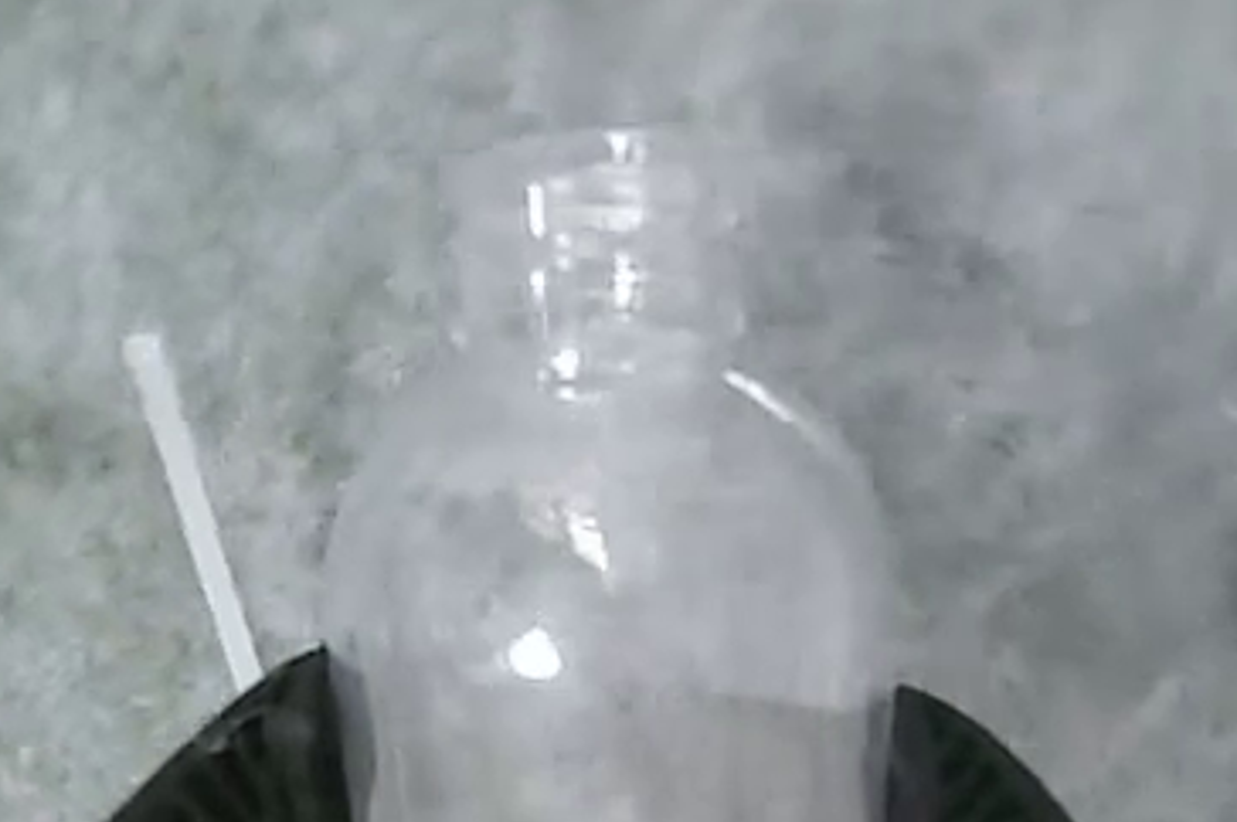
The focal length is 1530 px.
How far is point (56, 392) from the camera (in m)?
0.16
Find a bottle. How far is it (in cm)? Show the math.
Pixel: (613, 596)
Opposite edges: (341, 709), (885, 709)
Size in the image = 885 − 341 = 544 px
Physical size ≈ 4.7 cm
Distance from the camera = focal length × physical size ÷ size in the image = 1530 × 4.7 ÷ 544 = 13.2 cm
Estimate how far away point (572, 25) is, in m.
0.15
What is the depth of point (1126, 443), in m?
0.17
